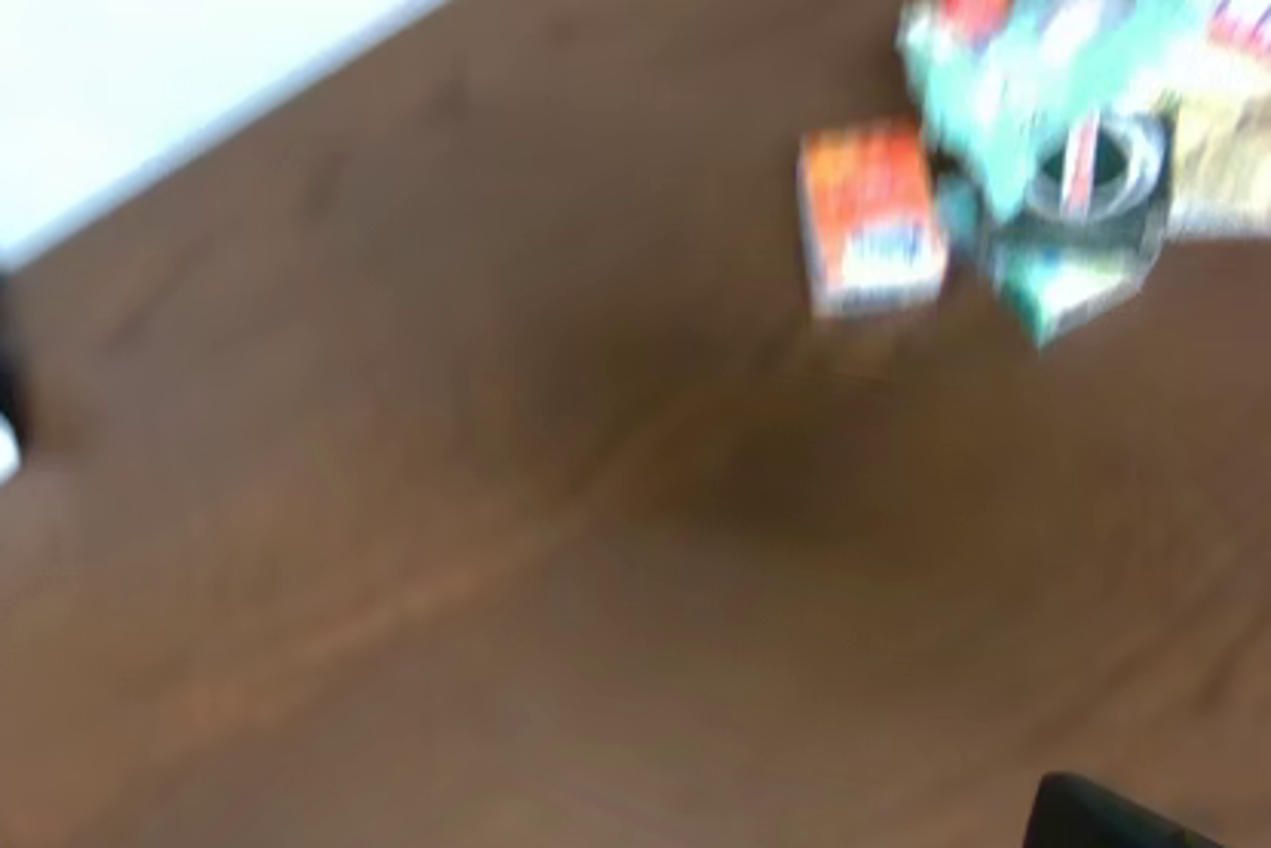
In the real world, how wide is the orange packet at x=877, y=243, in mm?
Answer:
Maybe 54 mm.
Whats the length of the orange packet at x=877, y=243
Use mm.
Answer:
Around 81 mm long.
